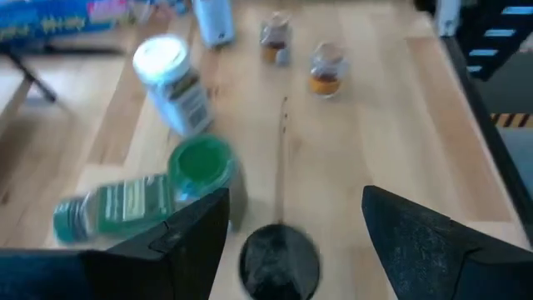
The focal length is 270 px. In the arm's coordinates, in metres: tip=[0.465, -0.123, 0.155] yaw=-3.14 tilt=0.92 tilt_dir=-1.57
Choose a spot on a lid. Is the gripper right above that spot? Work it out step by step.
Lid: pixel (279, 262)
Where the gripper would land: (287, 231)
Gap right in the picture ~ -0.005 m
Gap up in the picture ~ -0.016 m
Picture right, in the arm's axes = (cos(yaw), sin(yaw)) = (cos(-3.14), sin(-3.14)) = (-1.000, -0.002)
Picture up, in the arm's axes = (-sin(yaw), cos(yaw)) = (0.002, -1.000)
Move = gap right * picture right + gap up * picture up = -0.005 * (-1.000, -0.002) + (-0.016) * (0.002, -1.000) = (0.005, 0.016) m
Target = tip + move = (0.465, -0.123) + (0.005, 0.016) = (0.470, -0.107) m
Length of the move = sqrt(0.005**2 + 0.016**2) = 0.017 m
Lined up (within 0.02 m)? 0.017 < 0.02, so yes
